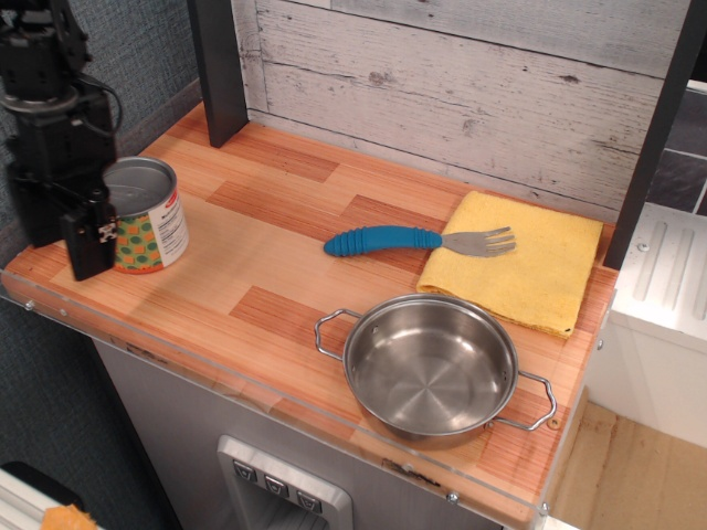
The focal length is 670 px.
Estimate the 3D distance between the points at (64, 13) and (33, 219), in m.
0.145
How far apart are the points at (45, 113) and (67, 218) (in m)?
0.060
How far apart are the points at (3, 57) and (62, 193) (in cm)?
8.9
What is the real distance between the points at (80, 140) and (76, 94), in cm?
2.7
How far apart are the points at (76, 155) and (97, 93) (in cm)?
3.9
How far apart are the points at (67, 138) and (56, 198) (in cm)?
4.2
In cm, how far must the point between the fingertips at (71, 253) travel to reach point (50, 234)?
2.6
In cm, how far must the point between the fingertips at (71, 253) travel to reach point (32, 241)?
2.8
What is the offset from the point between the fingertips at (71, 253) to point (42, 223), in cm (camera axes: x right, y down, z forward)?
-2.0, -2.0, 0.3
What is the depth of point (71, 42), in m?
0.366
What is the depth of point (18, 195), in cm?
42.4
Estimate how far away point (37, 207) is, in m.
0.440
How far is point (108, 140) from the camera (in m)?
0.412
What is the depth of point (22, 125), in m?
0.384
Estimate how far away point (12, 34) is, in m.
0.360
